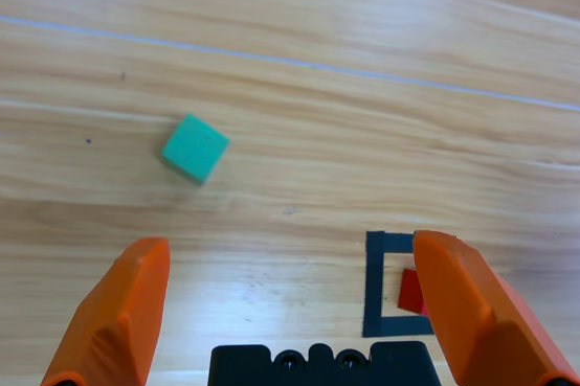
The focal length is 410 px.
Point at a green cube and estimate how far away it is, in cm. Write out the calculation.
Position in the image: (197, 146)
Endpoints: (174, 134), (217, 163)
Size in the image = sqrt((217 - 174)**2 + (163 - 134)**2) = 52 px
True size ~ 4.0 cm
Distance from the camera = focal length * true size / size in the image = 410 * 4.0 / 52 = 31.5 cm
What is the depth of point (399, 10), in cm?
41.5
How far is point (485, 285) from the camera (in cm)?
10.2
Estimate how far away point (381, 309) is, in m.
0.40
